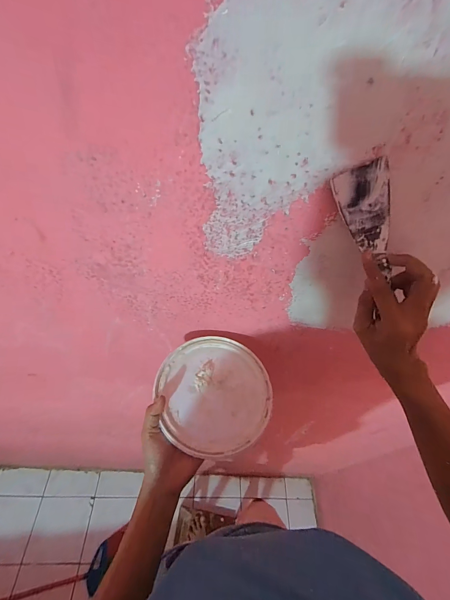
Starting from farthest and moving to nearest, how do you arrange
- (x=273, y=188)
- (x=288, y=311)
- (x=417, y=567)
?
(x=417, y=567) → (x=288, y=311) → (x=273, y=188)

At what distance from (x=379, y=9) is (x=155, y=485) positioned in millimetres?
513

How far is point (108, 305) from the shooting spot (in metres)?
0.445

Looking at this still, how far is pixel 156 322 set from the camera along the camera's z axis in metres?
0.487

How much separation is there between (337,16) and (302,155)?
0.296 feet

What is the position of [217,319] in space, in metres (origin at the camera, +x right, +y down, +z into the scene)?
(-0.012, 0.033, 0.473)

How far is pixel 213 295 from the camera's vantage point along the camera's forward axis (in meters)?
0.422

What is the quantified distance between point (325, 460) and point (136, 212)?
188.7 cm

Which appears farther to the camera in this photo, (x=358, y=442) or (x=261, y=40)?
(x=358, y=442)

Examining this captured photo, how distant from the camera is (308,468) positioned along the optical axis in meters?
1.760

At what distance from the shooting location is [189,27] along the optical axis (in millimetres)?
193

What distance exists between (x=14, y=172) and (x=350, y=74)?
316mm

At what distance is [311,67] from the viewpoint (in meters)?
0.208

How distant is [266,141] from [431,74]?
125 mm

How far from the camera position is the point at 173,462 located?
0.387 meters

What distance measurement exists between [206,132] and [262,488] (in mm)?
2245

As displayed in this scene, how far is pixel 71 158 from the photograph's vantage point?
0.265 m

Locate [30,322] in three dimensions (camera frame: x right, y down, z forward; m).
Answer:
(-0.333, 0.039, 0.485)

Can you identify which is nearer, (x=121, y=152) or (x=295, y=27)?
(x=295, y=27)

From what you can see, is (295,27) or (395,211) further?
(395,211)

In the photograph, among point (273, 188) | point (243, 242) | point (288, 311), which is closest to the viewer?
point (273, 188)

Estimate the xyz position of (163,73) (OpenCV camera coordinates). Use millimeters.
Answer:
(-46, -171, 214)

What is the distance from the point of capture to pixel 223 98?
225mm
